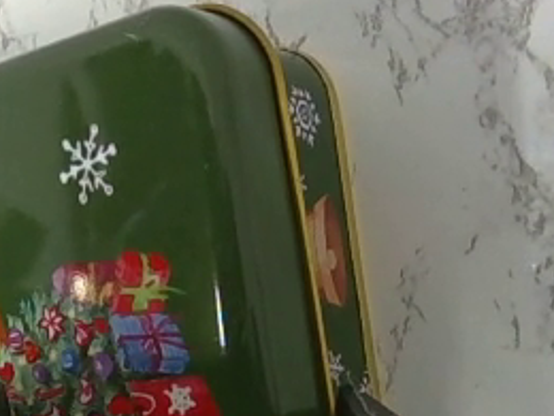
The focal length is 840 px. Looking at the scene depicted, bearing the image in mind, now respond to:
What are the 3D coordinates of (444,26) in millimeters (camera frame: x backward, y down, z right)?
(-164, -33, 31)

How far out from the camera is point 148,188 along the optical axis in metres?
0.134

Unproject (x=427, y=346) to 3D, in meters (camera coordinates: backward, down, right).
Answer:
(-0.168, 0.028, 0.030)

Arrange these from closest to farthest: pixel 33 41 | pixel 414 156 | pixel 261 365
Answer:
pixel 261 365 < pixel 414 156 < pixel 33 41

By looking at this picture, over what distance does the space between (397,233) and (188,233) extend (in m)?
0.055

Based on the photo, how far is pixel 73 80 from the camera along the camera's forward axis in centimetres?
14.2

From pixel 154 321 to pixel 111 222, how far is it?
18 millimetres

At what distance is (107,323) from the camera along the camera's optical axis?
13.8 cm

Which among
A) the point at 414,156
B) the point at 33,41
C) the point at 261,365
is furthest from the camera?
the point at 33,41

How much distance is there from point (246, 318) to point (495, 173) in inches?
2.34

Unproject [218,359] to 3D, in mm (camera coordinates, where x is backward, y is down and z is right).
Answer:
(-128, 24, -9)

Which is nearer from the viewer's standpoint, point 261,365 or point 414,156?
point 261,365

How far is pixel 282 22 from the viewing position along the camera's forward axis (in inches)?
7.24

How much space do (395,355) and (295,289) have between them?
0.046 m

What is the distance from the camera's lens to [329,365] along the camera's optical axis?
14.1cm

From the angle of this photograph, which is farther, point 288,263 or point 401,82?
point 401,82

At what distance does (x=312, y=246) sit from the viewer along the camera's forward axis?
14.2 centimetres

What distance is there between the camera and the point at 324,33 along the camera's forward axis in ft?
0.584

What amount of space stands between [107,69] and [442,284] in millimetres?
76

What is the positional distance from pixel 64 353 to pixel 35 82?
0.048 m

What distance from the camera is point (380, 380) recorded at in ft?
0.568

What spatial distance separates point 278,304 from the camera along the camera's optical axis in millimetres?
130

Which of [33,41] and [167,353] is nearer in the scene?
[167,353]
